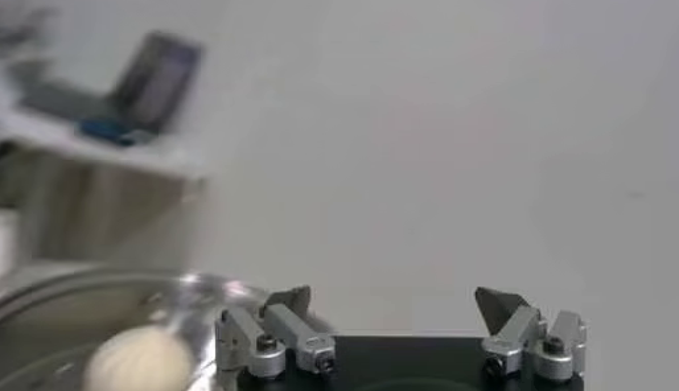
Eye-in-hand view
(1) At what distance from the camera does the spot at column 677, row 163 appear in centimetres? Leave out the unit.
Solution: 35.5
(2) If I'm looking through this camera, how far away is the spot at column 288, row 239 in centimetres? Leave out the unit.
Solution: 74.6
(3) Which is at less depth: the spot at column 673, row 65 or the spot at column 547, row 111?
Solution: spot at column 673, row 65
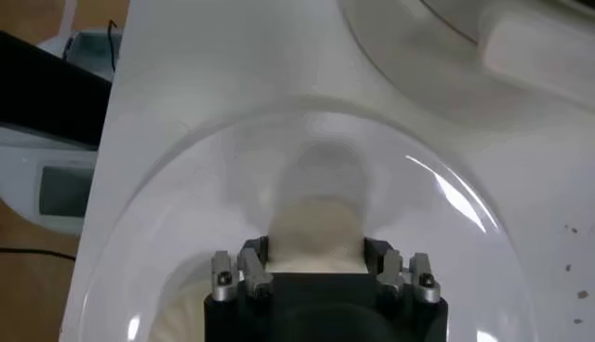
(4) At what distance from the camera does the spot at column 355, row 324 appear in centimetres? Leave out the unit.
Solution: 12.6
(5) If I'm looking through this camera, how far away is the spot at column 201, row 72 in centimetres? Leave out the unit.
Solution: 27.2
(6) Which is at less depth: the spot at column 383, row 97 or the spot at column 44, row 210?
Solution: spot at column 383, row 97
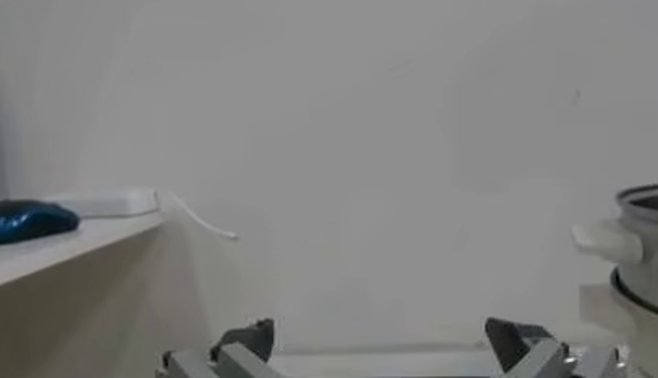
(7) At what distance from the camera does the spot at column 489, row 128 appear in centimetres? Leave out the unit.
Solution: 64.4
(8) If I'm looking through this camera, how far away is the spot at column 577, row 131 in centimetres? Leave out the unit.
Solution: 63.4
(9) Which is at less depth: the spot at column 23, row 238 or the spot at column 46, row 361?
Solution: spot at column 23, row 238
